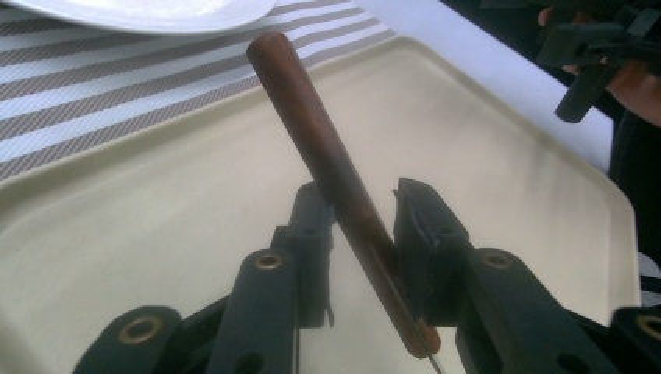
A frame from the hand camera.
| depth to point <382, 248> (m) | 0.09 |
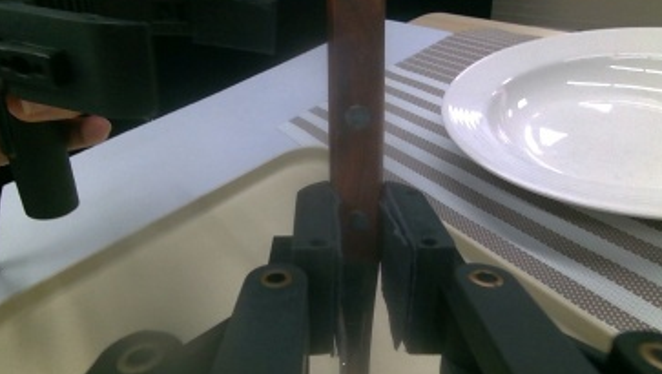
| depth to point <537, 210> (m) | 0.23 |
